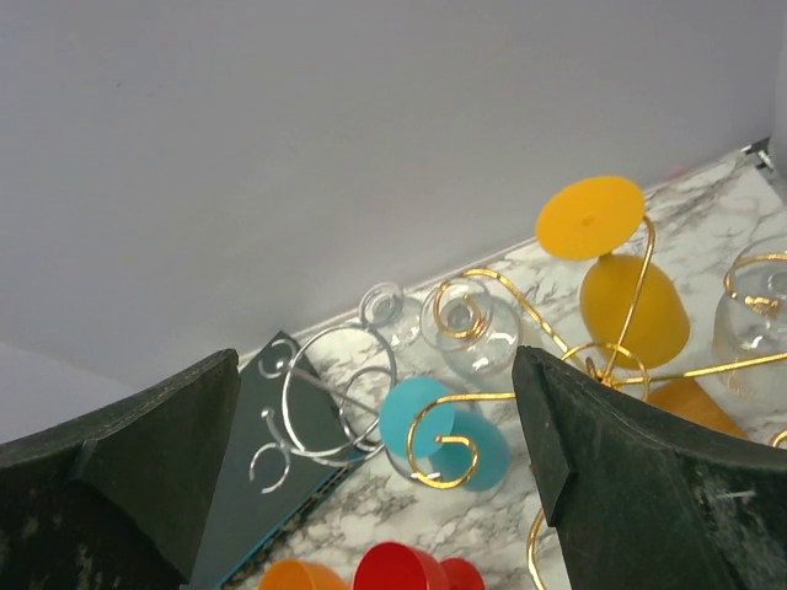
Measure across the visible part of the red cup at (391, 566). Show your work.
Physical size ≈ 8.1 cm
Opposite edges: (359, 566), (440, 566)
Size in pixels = 440 - 359 = 81 px
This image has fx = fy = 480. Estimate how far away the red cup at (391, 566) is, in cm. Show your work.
Distance = focal length × physical size / size in pixels = 480 × 8.1 / 81 = 48.0 cm
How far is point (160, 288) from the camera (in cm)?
76.8
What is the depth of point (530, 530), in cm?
56.0
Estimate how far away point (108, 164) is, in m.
0.569
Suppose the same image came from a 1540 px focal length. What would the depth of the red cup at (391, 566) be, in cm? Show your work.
Distance = focal length × physical size / size in pixels = 1540 × 8.1 / 81 = 154.0 cm
